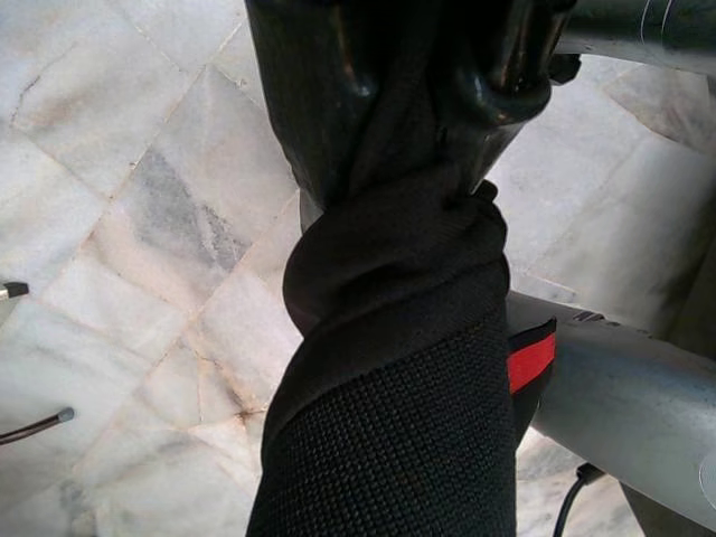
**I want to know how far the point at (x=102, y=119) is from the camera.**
0.755 metres

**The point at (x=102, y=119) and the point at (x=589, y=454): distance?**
0.841 metres

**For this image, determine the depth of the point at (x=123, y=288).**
0.865 metres

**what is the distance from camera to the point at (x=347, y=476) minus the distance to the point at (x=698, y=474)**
-0.143 metres

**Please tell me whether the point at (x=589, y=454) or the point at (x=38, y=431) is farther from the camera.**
The point at (x=38, y=431)

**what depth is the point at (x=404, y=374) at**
0.065 metres

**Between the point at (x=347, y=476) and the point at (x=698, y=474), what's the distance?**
0.225 metres

